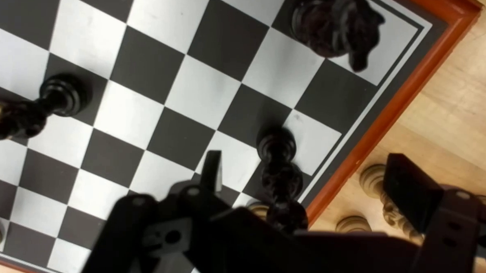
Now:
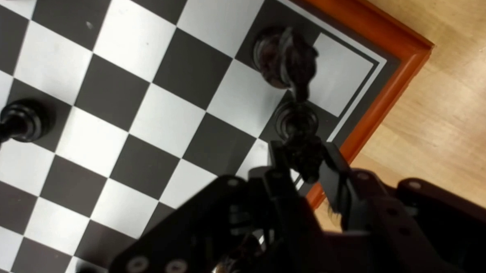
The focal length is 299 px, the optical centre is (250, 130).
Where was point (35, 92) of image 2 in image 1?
[71, 67]
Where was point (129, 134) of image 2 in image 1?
[164, 107]
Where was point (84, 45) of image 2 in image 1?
[118, 17]
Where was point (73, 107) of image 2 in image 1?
[109, 81]
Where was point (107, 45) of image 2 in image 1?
[141, 16]
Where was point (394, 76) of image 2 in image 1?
[439, 42]
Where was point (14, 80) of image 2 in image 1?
[50, 55]
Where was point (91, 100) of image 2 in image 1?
[127, 73]
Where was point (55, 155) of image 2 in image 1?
[93, 128]
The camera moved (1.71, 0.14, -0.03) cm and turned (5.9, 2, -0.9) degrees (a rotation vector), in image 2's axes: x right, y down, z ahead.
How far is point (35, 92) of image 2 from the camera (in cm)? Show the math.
In image 1: (71, 67)
Lens distortion: small
Corrected for the turn = (71, 67) rotated by (-5.9, -2, 0.9) degrees = (60, 95)
Shift in x = 60 - 35 = 25 px
Pixels from centre = 60 - 250 = -190 px
Depth = (focal length * move right - pixels from centre * move ahead) / shift = (299 * 1.71 - (-190) * (-0.03)) / 25 = (511.29 - 5.7) / 25 = 505.59 / 25 = 20.2 cm
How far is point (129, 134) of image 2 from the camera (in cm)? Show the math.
In image 1: (164, 107)
Lens distortion: small
Corrected for the turn = (164, 107) rotated by (-5.9, -2, 0.9) degrees = (153, 136)
Shift in x = 153 - 129 = 24 px
Pixels from centre = 153 - 250 = -97 px
Depth = (focal length * move right - pixels from centre * move ahead) / shift = (299 * 1.71 - (-97) * (-0.03)) / 24 = (511.29 - 2.91) / 24 = 508.38 / 24 = 21.2 cm
